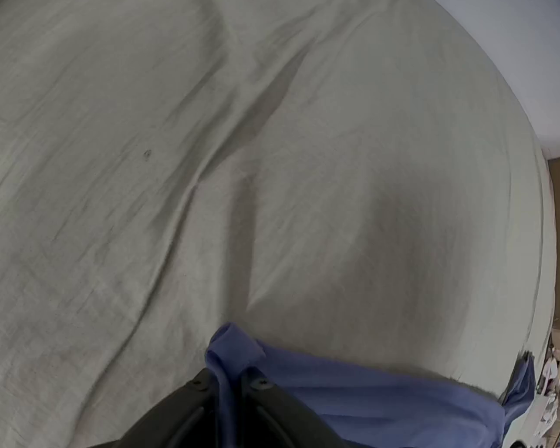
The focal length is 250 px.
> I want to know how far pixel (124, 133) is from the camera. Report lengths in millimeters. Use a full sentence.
The distance from the camera to pixel (124, 133) is 107 mm.
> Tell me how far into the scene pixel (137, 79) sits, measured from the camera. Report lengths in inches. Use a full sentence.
Measured from the camera, pixel (137, 79) is 4.5 in away.
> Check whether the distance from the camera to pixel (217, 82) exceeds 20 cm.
No.
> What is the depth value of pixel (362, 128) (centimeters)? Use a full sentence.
Pixel (362, 128) sits 15.8 cm from the camera.
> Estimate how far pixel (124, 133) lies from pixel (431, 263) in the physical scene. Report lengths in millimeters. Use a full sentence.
The distance separating pixel (431, 263) and pixel (124, 133) is roughly 211 mm.
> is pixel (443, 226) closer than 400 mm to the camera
Yes.
